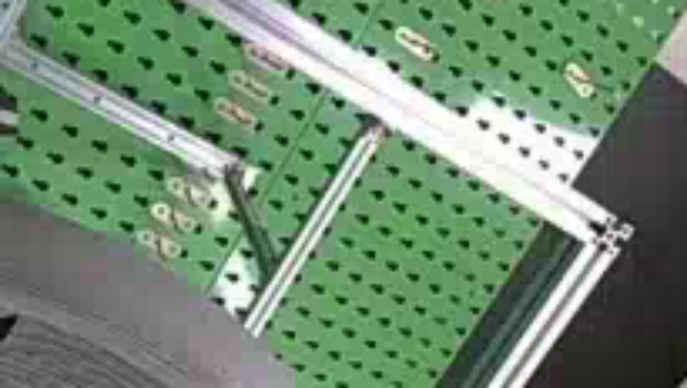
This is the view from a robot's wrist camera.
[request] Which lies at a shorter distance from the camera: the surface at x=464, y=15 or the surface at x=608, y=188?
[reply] That would be the surface at x=464, y=15.
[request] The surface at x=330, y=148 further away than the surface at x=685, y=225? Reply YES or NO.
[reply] NO
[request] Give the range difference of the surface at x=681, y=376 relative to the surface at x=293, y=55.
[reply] Around 4.5 feet, I think.
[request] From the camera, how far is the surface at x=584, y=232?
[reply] Roughly 1.3 feet from the viewpoint.
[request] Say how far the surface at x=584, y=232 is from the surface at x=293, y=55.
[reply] It comes to 0.6 feet.
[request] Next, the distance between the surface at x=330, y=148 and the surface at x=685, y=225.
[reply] Around 2.7 feet.
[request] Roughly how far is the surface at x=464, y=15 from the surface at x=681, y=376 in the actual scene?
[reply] About 3.4 feet.
